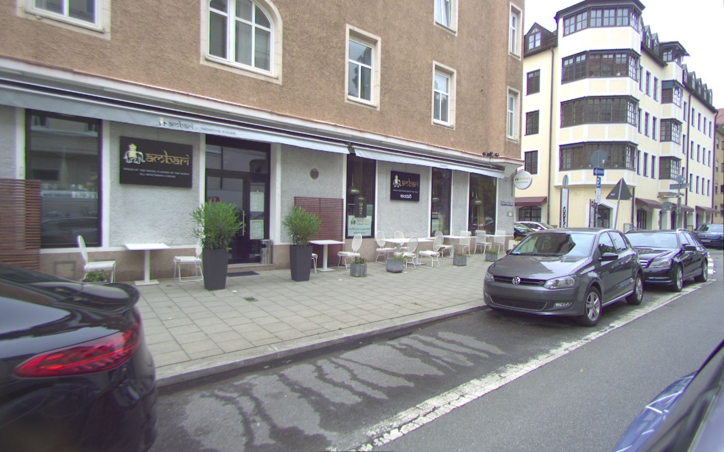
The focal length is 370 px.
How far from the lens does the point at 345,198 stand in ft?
42.4

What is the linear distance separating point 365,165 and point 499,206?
23.7 ft

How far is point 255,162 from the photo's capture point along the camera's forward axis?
1394cm

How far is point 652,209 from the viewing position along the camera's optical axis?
104 feet

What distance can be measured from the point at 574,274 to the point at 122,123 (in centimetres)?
851

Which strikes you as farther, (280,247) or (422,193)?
(422,193)

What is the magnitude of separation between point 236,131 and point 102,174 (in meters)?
2.78

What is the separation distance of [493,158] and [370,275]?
899 centimetres

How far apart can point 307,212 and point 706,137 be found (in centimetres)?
5214

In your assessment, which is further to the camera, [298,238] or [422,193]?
[422,193]

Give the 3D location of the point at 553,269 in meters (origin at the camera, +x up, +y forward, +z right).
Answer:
(-0.68, 5.50, 2.89)

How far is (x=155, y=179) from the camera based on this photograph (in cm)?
777

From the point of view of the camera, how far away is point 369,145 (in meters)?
11.2

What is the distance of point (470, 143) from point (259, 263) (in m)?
9.45

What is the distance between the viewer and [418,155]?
40.7 ft

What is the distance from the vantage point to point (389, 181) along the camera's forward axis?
12.0 meters

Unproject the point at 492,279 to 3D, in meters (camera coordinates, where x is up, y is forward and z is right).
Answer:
(-0.91, 6.11, 2.21)

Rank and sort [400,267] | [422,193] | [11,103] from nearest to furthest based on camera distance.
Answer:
[11,103] → [400,267] → [422,193]

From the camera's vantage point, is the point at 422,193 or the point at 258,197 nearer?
the point at 258,197

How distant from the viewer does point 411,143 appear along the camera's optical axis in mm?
12390

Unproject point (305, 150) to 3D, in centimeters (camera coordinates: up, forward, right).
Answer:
(186, 1009, -139)

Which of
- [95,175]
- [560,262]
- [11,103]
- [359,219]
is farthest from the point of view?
[359,219]

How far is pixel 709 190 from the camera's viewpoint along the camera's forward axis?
4331cm
